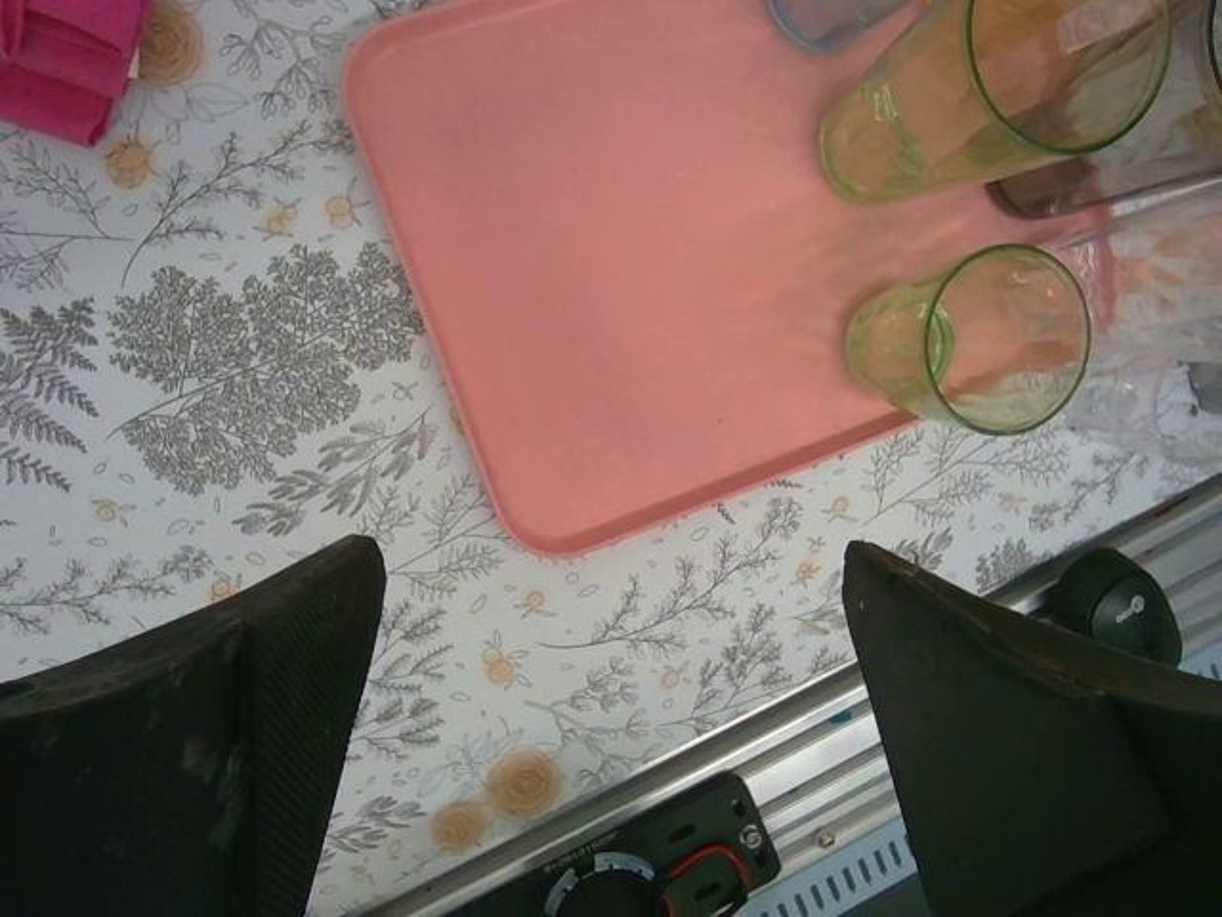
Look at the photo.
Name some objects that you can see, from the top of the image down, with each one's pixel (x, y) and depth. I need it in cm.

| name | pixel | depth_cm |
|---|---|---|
| clear glass | [972, 90] | 25.9 |
| clear glass | [1179, 142] | 29.0 |
| pink tray | [634, 270] | 38.2 |
| clear glass | [1152, 277] | 38.0 |
| clear glass | [997, 341] | 41.0 |
| clear plastic bottle | [1138, 402] | 43.0 |

